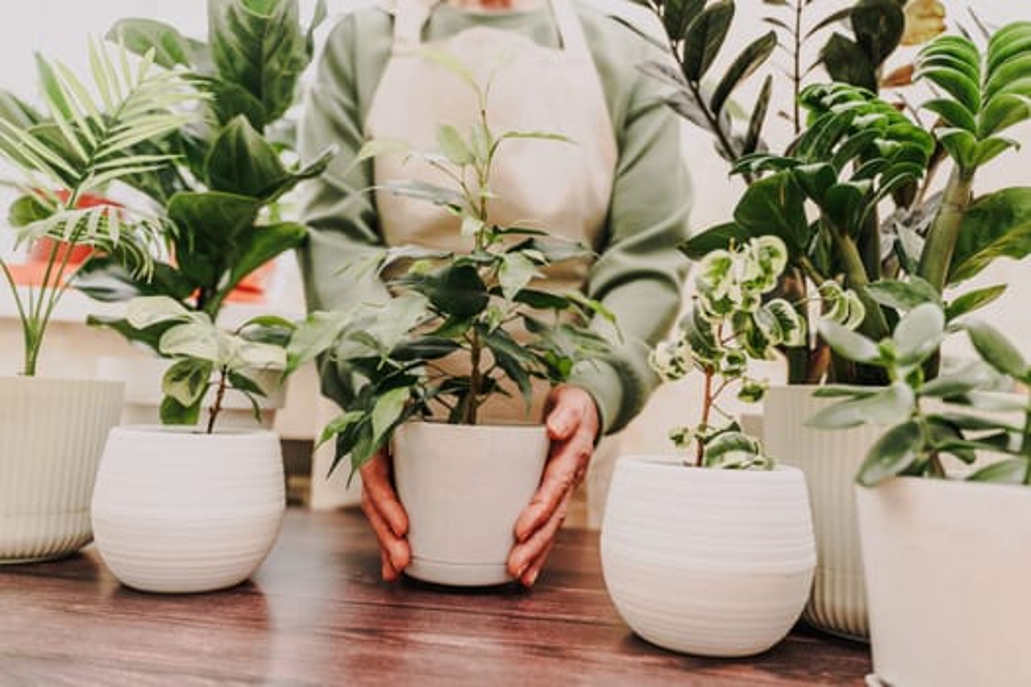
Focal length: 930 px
What's the camera depth reading for the sleeve at (639, 252)? Use centimeters.

~98.9 centimetres

